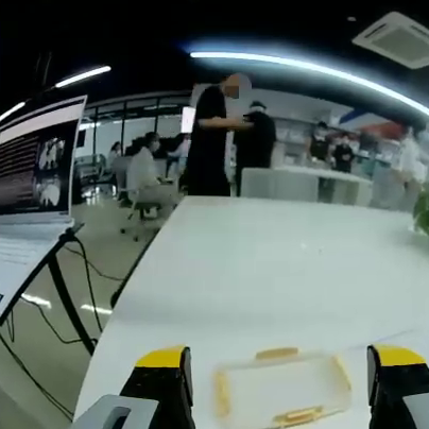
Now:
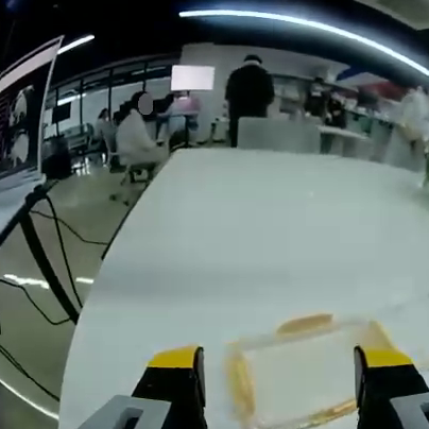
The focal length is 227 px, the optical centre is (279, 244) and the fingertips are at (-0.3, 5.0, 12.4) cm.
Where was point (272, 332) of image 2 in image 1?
[251, 358]
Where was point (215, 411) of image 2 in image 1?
[201, 413]
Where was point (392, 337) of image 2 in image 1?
[351, 368]
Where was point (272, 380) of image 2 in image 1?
[248, 393]
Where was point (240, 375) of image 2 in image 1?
[222, 386]
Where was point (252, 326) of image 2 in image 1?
[235, 352]
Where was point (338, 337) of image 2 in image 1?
[304, 366]
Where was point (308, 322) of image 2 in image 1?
[278, 352]
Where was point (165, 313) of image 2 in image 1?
[168, 340]
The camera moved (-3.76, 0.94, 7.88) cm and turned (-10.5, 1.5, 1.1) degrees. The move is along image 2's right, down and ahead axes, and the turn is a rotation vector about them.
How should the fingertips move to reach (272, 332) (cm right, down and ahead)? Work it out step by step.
Match in image 1: (251, 358)
Lens distortion: too large to triangulate
Estimated depth: about 24.9 cm
Right of the camera: about -0.8 cm
Down from the camera: about 10.3 cm
Offset = (right, down, depth) - fingertips = (-0.8, 10.3, 24.9) - (-0.3, 5.0, 12.4) = (-0.5, 5.3, 12.5) cm
Between the fingers? no
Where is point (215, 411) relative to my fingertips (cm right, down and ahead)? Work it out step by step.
Match in image 1: (201, 413)
Lens distortion: too large to triangulate
Estimated depth: about 16.2 cm
Right of the camera: about -6.0 cm
Down from the camera: about 15.6 cm
Offset = (right, down, depth) - fingertips = (-6.0, 15.6, 16.2) - (-0.3, 5.0, 12.4) = (-5.7, 10.6, 3.8) cm
Between the fingers? no
